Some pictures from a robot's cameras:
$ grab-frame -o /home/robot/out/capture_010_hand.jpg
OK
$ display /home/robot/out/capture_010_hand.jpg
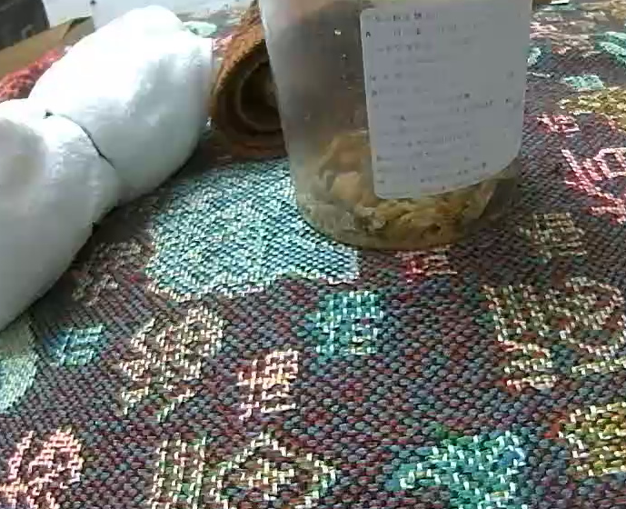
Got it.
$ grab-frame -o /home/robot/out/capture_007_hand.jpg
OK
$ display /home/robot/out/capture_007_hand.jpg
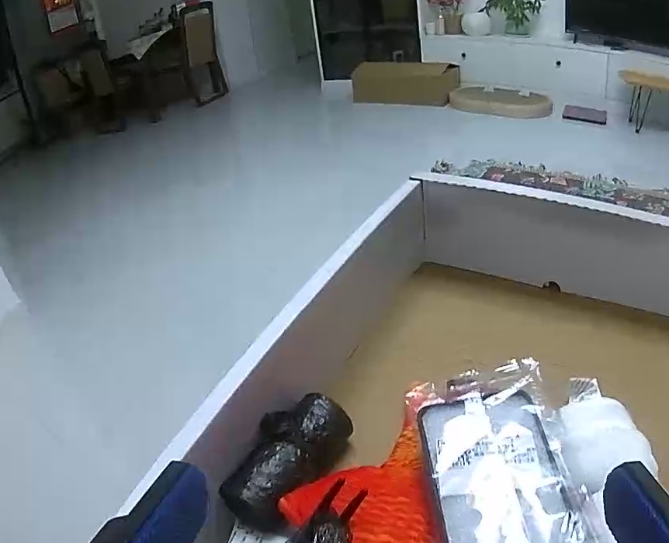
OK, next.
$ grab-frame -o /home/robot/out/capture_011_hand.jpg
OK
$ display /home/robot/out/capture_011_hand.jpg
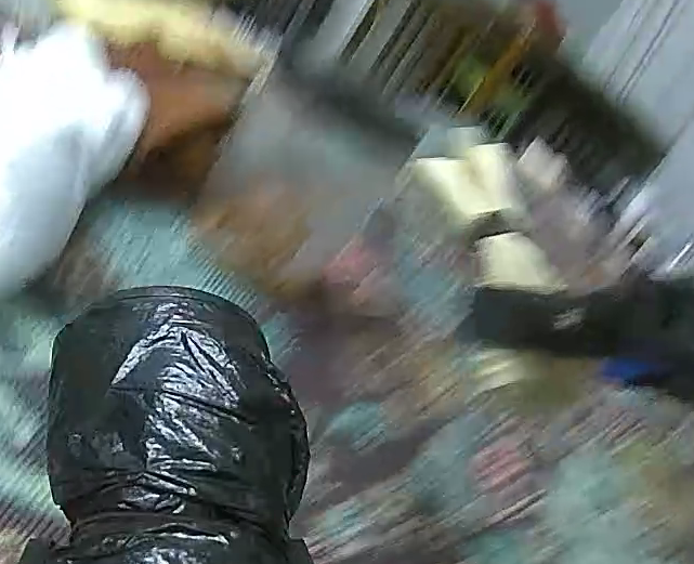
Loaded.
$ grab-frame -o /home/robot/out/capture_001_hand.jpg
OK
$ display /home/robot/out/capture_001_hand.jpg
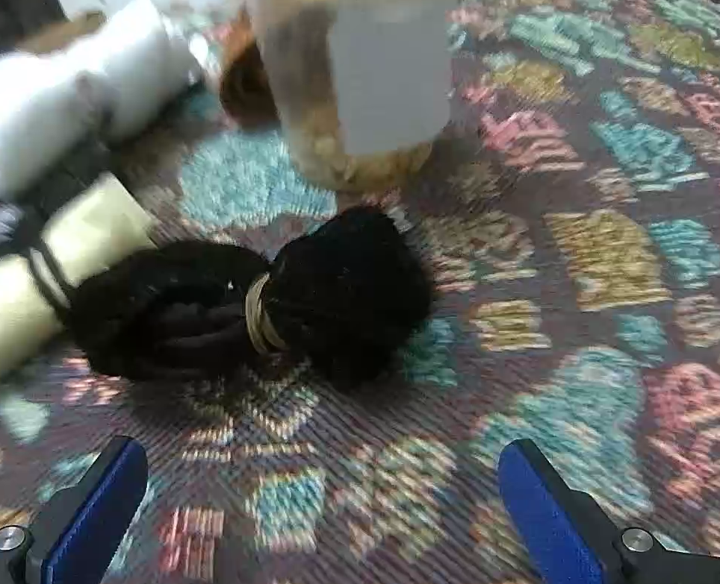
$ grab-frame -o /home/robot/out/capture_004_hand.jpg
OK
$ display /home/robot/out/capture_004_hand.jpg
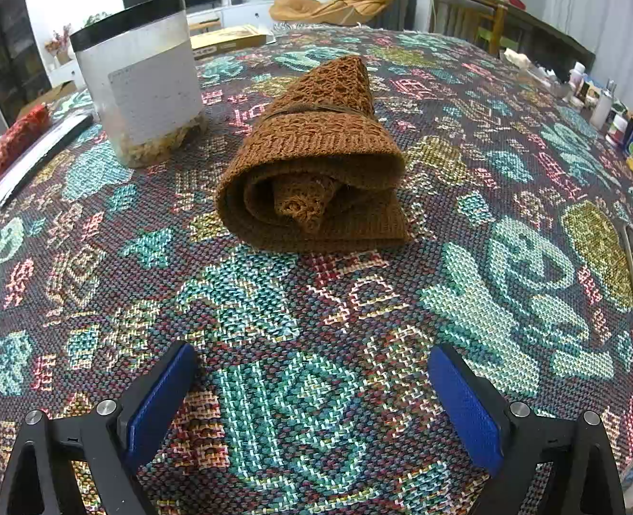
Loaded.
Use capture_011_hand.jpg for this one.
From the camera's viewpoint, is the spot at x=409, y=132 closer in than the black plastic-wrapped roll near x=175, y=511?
no
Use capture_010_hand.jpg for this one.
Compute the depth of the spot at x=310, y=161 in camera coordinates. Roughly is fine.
Maybe 16 centimetres.
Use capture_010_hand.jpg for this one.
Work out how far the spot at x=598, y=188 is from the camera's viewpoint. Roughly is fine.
Looks like 18 centimetres.
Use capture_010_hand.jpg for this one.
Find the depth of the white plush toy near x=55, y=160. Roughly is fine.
The camera is 18 centimetres from the white plush toy near x=55, y=160.
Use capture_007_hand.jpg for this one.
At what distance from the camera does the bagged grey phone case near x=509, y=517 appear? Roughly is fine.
23 centimetres from the camera.
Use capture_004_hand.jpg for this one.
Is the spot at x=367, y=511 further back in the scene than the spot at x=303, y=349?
no
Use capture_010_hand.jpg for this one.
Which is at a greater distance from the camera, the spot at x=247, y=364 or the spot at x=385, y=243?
The spot at x=385, y=243 is further away.
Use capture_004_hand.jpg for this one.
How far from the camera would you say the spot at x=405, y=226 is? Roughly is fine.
Its depth is about 13 centimetres.
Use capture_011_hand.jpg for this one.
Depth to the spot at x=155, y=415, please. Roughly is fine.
Close to 10 centimetres.
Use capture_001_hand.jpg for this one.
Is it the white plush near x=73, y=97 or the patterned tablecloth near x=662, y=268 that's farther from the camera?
The white plush is farther.
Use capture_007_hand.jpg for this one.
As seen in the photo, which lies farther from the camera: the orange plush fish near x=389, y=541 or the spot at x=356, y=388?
I'd go with the spot at x=356, y=388.
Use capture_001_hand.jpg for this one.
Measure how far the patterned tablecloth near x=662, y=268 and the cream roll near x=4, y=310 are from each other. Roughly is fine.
About 27 centimetres.
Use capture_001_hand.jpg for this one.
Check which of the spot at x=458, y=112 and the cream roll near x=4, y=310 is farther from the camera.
That's the spot at x=458, y=112.
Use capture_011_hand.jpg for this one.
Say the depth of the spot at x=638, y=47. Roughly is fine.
Looks like 278 centimetres.
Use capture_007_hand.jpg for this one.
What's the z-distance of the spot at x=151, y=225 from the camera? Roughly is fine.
Estimated at 222 centimetres.
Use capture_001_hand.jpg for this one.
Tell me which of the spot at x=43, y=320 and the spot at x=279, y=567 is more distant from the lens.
The spot at x=43, y=320 is the farther one.
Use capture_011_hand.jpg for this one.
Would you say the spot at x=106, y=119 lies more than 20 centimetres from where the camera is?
yes
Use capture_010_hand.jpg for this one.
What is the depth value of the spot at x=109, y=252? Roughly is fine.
Approximately 21 centimetres.
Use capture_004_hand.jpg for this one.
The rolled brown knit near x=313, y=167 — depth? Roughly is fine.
10 centimetres.
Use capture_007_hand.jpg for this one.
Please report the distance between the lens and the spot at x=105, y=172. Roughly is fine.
I'd estimate 292 centimetres.
